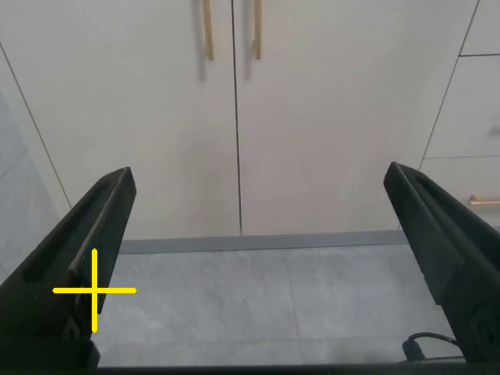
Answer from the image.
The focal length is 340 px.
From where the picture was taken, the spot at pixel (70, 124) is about 671 millimeters away.
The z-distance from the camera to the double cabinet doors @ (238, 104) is 668 millimeters.
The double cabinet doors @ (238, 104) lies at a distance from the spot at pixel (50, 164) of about 437 millimeters.
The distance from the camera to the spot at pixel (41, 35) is 564 millimeters.
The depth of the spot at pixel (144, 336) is 817 millimeters.
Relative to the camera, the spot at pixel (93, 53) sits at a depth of 589 millimeters.
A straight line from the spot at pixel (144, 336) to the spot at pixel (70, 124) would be 528 millimeters long.
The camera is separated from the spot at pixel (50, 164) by 730 millimeters.
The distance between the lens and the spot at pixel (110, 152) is 720 millimeters.
